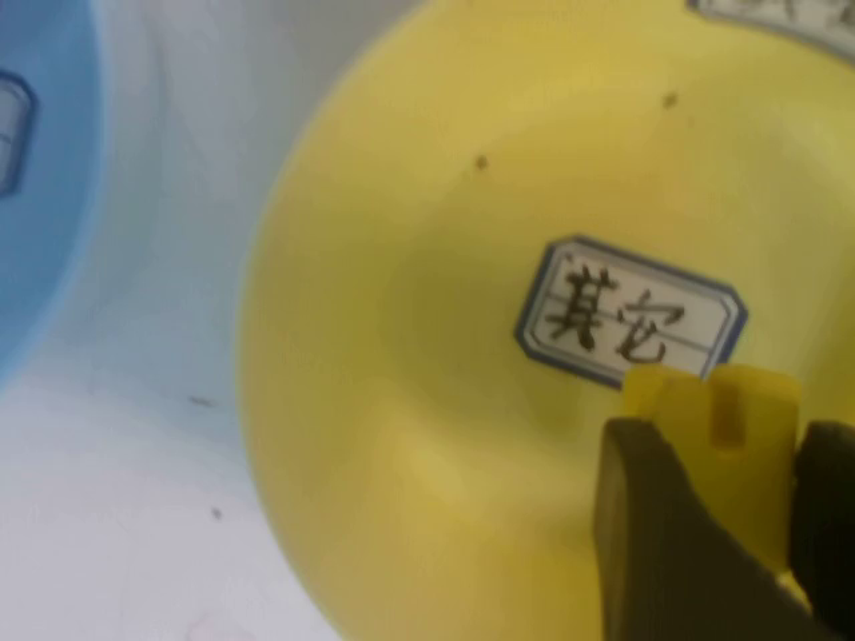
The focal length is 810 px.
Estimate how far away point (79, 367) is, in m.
0.167
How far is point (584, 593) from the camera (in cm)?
14.5
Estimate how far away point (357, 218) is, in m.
0.129
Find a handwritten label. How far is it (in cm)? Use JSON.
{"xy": [628, 322], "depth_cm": 14.8}
